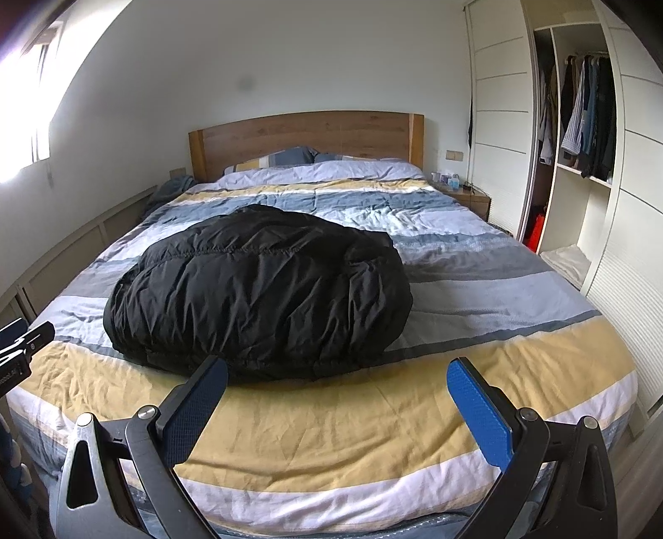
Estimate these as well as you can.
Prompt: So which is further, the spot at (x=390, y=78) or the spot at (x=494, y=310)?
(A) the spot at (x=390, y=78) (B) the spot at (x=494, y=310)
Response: A

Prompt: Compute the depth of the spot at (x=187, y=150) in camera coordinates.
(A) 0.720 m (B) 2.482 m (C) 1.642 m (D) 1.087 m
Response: C

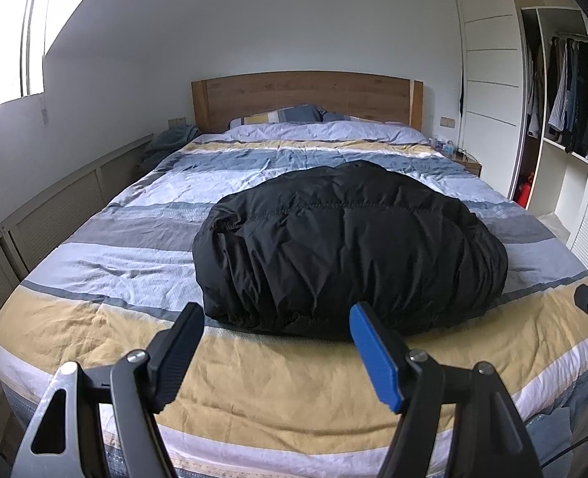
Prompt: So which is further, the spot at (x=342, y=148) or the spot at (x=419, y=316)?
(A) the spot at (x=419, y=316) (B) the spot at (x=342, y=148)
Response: B

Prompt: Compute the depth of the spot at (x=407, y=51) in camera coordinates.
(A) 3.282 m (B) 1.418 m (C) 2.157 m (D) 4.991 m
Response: B

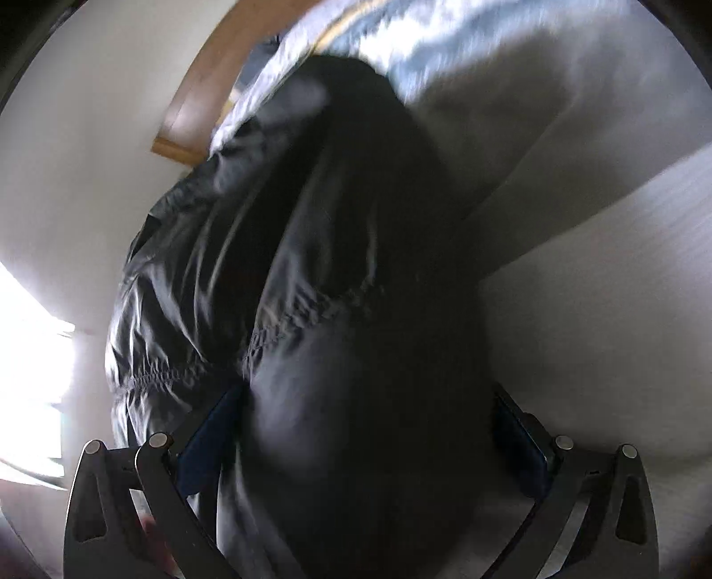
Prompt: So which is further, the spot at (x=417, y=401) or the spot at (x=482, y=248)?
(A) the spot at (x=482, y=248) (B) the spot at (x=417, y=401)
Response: A

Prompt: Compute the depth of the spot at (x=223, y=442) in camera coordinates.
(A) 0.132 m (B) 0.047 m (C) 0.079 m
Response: C

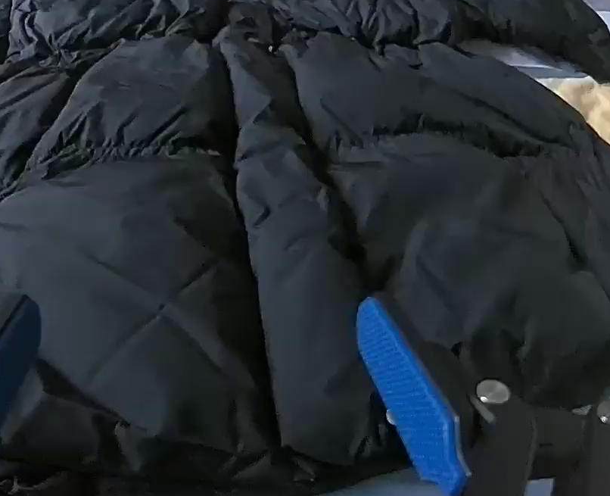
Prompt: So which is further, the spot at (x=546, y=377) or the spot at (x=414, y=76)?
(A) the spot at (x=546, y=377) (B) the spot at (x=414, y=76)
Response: B

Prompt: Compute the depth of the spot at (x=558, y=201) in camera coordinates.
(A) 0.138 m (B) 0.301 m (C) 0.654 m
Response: B

